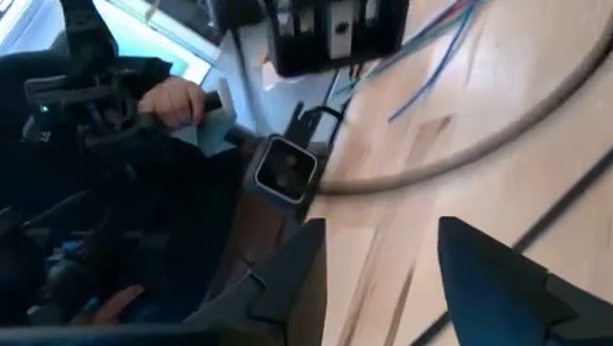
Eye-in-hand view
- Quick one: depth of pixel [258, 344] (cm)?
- about 5.0 centimeters
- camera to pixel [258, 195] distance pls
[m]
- about 0.345 meters
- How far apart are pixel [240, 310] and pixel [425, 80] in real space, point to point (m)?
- about 0.262 meters
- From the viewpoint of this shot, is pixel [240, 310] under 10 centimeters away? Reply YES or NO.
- YES
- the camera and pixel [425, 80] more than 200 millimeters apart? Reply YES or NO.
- YES
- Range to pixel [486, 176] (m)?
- about 0.204 meters
